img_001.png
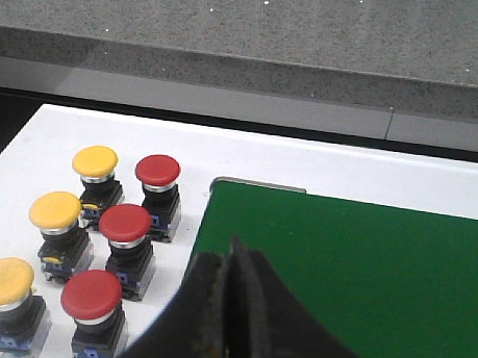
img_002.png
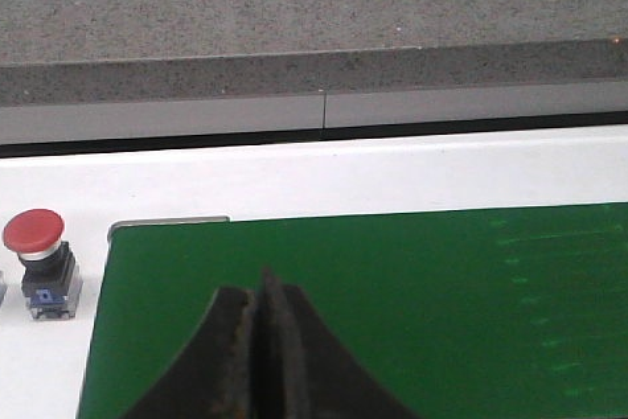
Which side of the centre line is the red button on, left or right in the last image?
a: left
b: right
a
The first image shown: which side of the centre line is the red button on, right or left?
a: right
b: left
b
